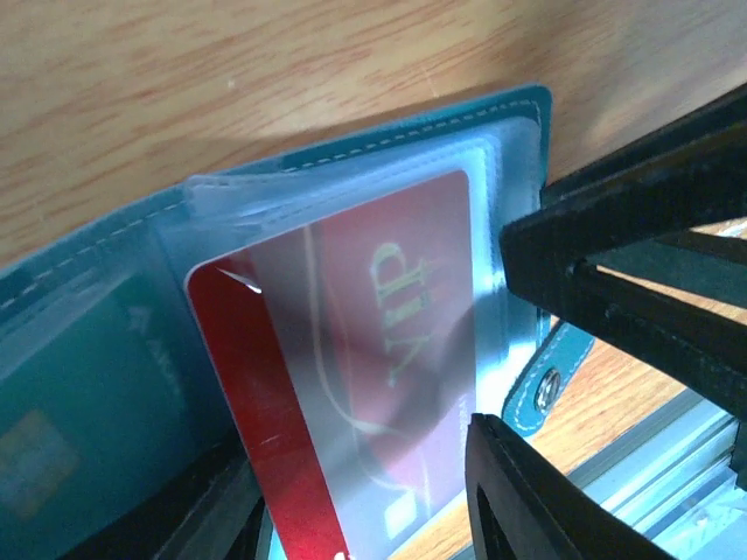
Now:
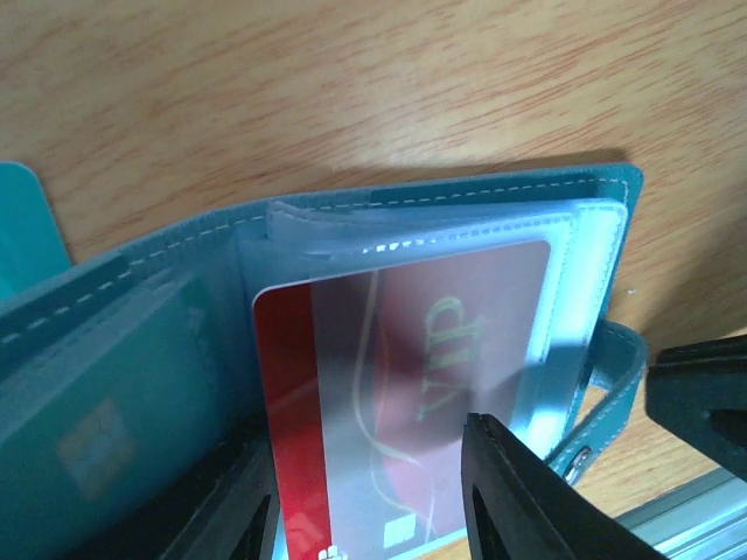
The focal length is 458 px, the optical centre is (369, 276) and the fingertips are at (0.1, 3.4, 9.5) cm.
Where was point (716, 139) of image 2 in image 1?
[620, 53]
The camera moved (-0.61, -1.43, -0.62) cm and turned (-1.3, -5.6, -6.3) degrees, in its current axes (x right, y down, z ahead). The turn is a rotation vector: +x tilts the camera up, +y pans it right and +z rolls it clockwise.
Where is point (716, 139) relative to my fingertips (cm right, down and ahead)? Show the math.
Same point in image 1: (620, 53)
Lens distortion: small
With the camera's turn undone = (620, 53) rotated by (1.3, 5.6, 6.3) degrees = (711, 59)
Parallax in y = 59 - 139 = -80 px
Pixels from centre = 59 - 276 = -217 px
Depth = (focal length · move down - pixels from centre · move ahead) / parallax = (458 · (-1.43) - (-217) · (-0.62)) / (-80) = (-654.94 - 134.54) / (-80) = -789.48 / (-80) = 9.9 cm
Right of the camera = (x - centre x) · depth / focal length = (716 - 369) · 9.9 / 458 = 7.5 cm
Down from the camera = (y - centre y) · depth / focal length = (139 - 276) · 9.9 / 458 = -3.0 cm
From the fingertips = (right, down, depth) - fingertips = (7.5, -3.0, 9.9) - (0.1, 3.4, 9.5) = (7.4, -6.4, 0.4) cm
Would the fingertips close on that exact spot? no
